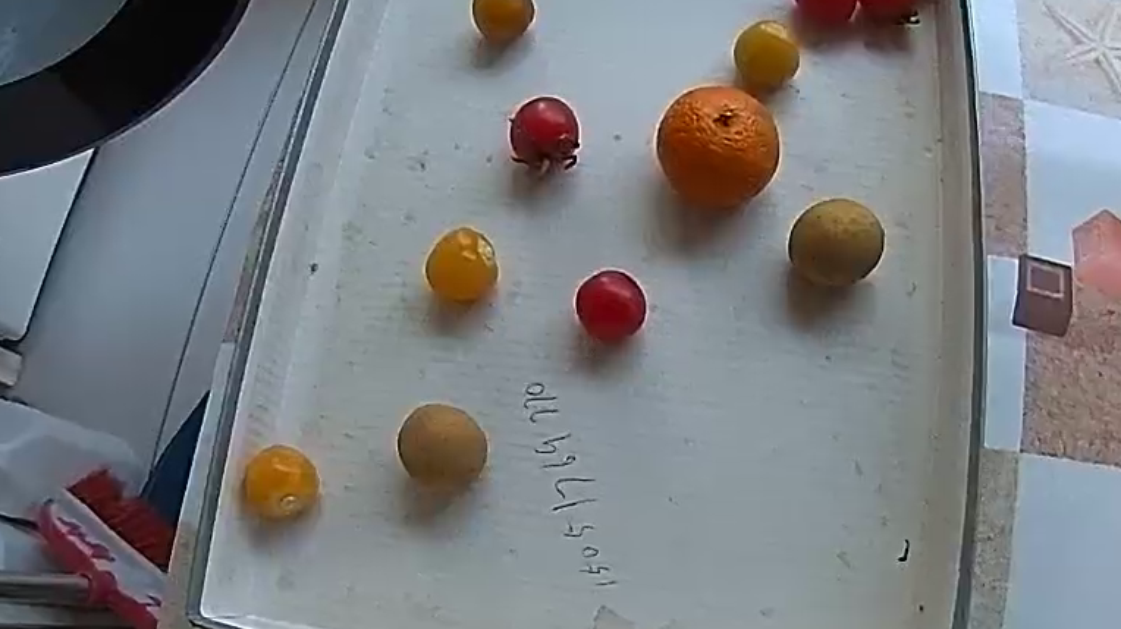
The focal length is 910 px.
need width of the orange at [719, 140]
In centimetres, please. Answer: 3.6 cm.
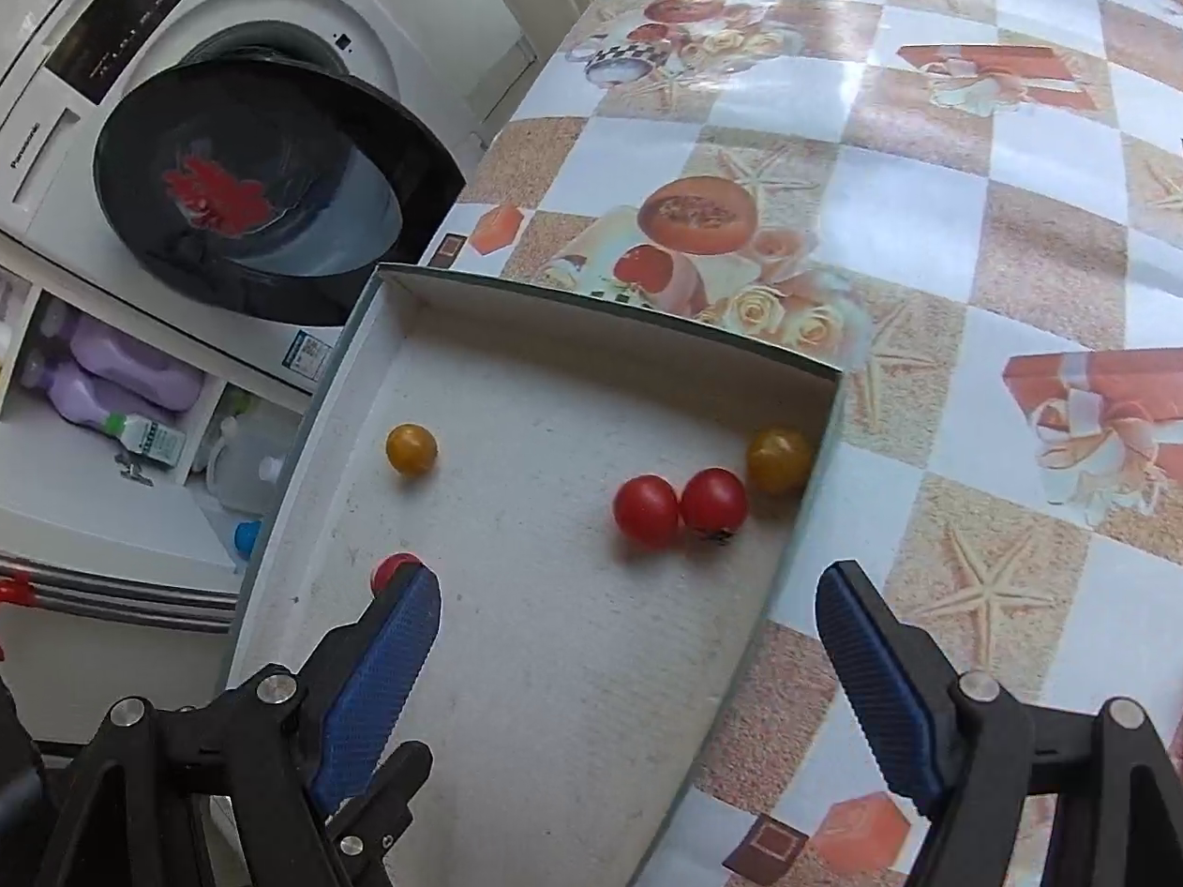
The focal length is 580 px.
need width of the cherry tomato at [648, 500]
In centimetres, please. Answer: 2.1 cm.
